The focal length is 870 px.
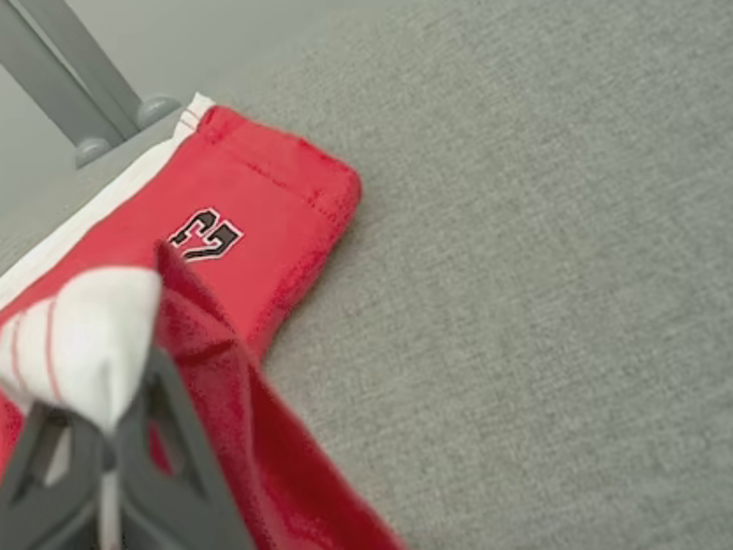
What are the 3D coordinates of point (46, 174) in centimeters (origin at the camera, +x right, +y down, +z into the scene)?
(-28.1, -9.3, 75.3)

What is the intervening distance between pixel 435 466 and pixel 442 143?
121 millimetres

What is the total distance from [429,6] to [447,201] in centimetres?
12.5

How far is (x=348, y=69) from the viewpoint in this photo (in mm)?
376

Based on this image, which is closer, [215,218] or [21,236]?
[215,218]

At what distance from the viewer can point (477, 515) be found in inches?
8.77

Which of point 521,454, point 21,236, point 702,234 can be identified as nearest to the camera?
point 521,454

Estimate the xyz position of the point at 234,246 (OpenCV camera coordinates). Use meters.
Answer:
(-0.045, -0.010, 0.308)

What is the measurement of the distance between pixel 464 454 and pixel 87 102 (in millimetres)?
583

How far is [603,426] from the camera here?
0.744 feet

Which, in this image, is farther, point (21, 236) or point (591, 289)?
point (21, 236)

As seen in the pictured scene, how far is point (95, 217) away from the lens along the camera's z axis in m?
0.369

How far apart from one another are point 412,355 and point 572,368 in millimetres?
41

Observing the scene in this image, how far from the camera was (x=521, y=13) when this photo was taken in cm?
34.5

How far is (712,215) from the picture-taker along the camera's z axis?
0.834 feet

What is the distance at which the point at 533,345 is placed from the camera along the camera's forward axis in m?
0.248

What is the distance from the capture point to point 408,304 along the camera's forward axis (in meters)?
0.272

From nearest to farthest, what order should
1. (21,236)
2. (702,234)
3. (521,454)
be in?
(521,454) < (702,234) < (21,236)

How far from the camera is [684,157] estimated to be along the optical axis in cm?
27.0

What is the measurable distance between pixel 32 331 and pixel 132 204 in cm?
27.2

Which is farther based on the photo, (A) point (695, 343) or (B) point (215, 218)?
(B) point (215, 218)

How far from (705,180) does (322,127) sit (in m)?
0.138

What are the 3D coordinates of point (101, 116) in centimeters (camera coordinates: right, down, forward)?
(-22.3, -13.9, 73.4)
